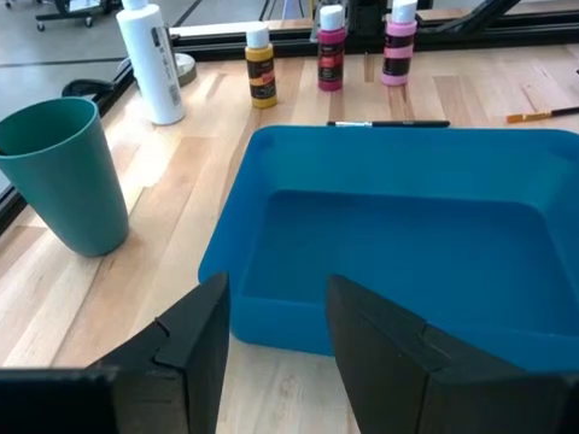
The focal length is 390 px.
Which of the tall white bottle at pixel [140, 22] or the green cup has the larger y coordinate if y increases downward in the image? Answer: the green cup
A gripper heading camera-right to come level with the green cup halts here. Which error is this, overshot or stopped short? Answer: overshot
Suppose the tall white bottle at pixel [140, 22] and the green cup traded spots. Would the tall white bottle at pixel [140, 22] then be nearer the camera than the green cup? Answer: yes
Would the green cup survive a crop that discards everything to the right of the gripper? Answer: yes
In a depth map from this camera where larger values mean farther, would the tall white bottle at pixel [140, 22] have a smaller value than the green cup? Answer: no
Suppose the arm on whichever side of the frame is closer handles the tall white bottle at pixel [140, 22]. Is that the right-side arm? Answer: no
